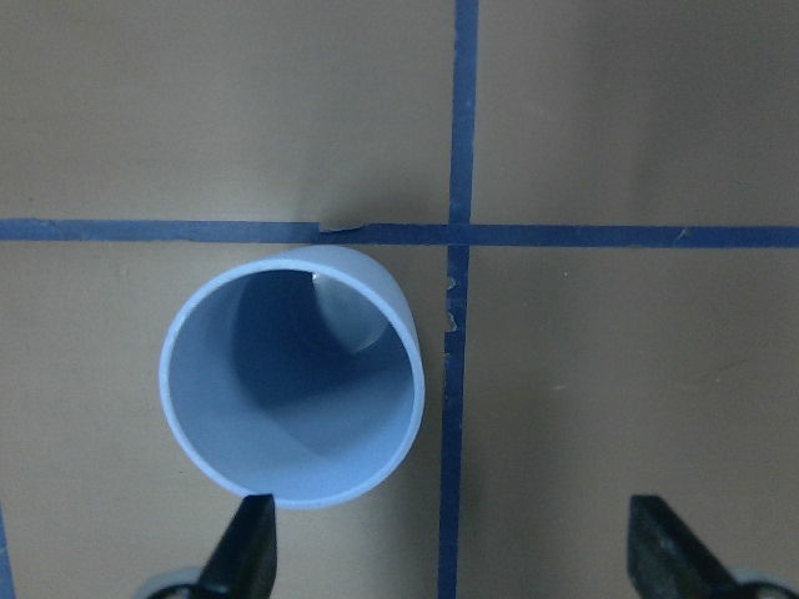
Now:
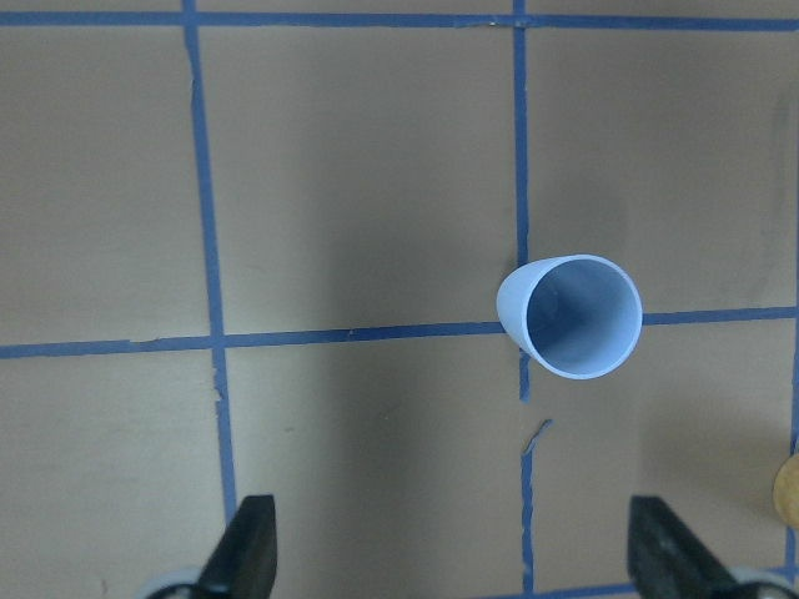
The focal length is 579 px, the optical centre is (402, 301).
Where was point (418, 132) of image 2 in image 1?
out of view
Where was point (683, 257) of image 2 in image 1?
out of view
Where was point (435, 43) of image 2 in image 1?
out of view
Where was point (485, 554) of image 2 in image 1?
out of view
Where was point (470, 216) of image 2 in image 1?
out of view
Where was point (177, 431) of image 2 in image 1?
hidden
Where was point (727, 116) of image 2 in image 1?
out of view
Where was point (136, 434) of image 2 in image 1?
hidden
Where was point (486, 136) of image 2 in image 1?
out of view
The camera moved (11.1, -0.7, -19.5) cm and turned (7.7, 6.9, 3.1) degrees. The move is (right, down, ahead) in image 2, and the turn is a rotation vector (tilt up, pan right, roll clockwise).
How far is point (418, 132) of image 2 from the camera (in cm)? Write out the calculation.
In image 1: out of view, so can't triangulate
Depth ≈ 45.7 cm
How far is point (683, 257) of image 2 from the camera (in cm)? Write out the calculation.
In image 1: out of view, so can't triangulate
Depth ≈ 49.1 cm
